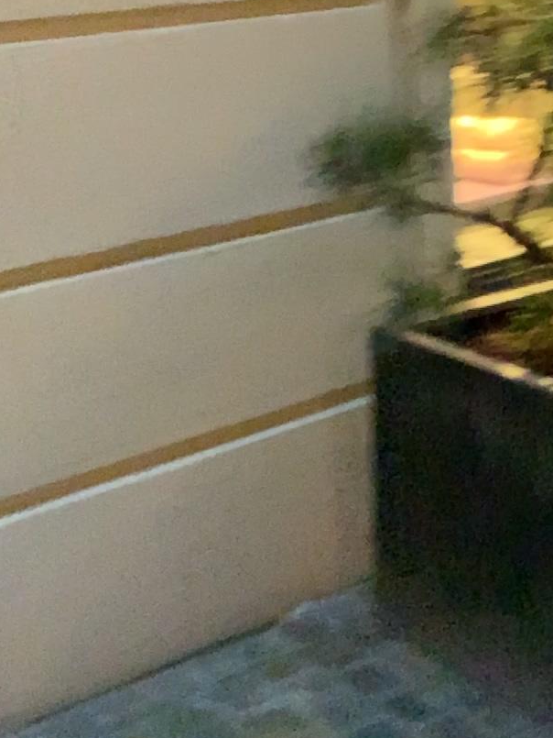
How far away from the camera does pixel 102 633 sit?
2.60 metres

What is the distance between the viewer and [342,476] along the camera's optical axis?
112 inches

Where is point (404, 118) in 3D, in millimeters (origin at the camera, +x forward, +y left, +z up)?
(2819, -246, 482)

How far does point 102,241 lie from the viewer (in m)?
2.46

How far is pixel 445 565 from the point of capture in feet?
8.46

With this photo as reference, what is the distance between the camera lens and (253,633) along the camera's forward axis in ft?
9.11

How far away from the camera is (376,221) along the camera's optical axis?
281 cm

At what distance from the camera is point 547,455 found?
2303 mm

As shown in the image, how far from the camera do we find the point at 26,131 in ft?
7.65

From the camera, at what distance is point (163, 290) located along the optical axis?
2.56 m
